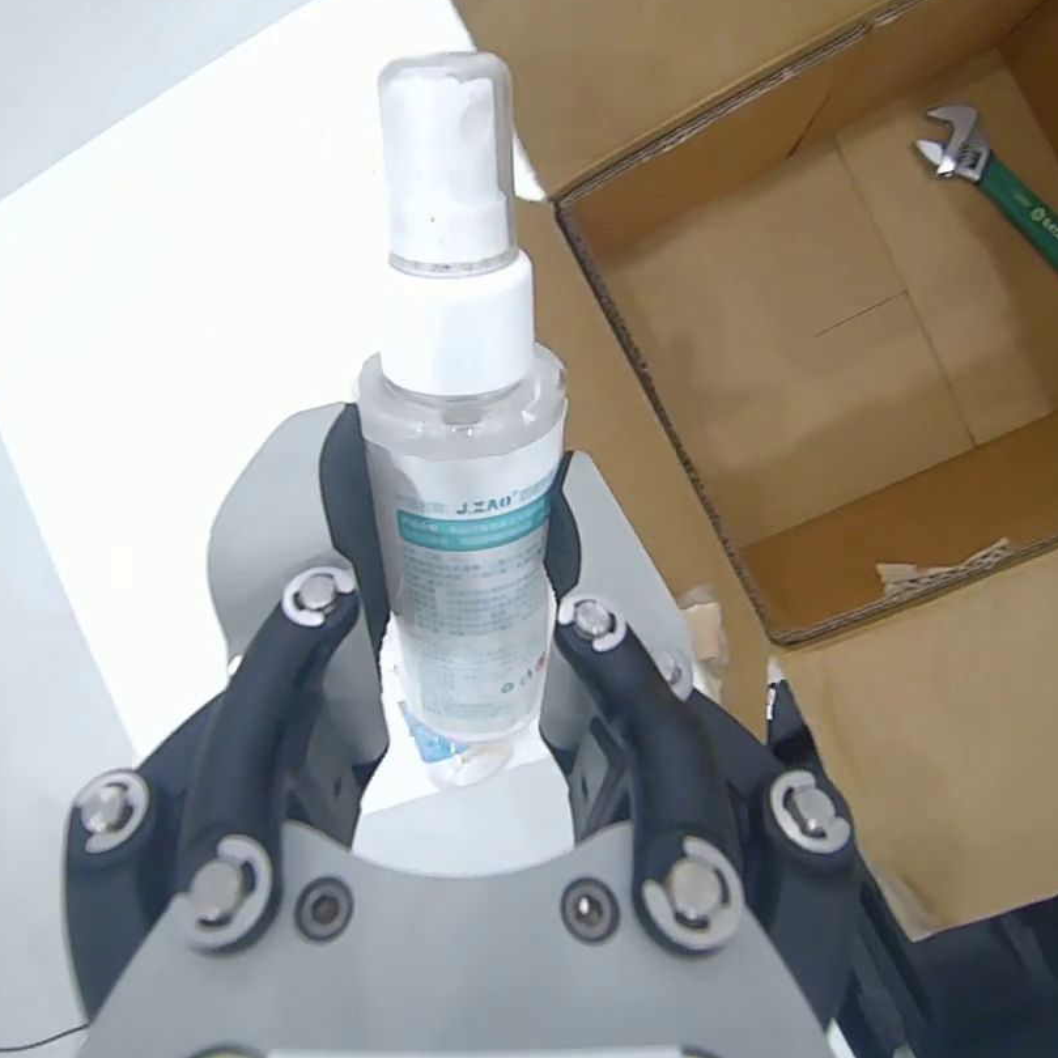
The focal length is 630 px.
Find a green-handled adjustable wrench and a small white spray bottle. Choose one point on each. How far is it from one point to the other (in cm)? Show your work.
Green-handled adjustable wrench: at (967, 153), depth: about 37.9 cm
Small white spray bottle: at (462, 398), depth: about 10.6 cm
Difference across the image: about 37.3 cm
Depth difference = 37.9 - 10.6 = 27.3 cm
Total distance = sqrt(difference across the image^2 + depth difference^2) = sqrt(37.3^2 + 27.3^2) = 46.2 cm
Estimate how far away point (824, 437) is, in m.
0.415
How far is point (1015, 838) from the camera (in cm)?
23.0
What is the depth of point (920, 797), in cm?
24.7
